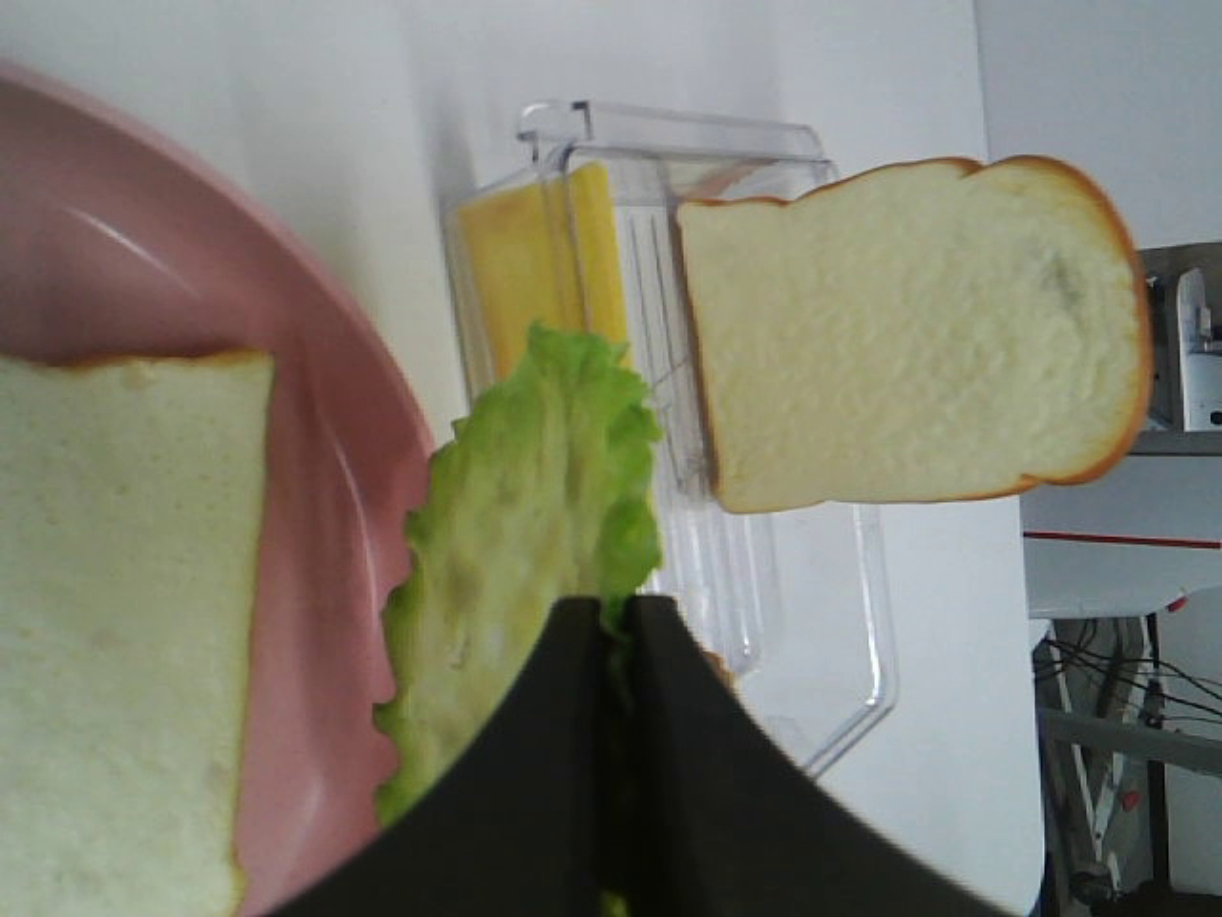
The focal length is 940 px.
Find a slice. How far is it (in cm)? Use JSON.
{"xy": [923, 329], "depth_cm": 28.2}
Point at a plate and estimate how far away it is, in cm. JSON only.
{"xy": [134, 253], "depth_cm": 18.2}
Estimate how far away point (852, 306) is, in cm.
29.1
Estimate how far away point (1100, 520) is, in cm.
162.6
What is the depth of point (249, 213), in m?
0.177
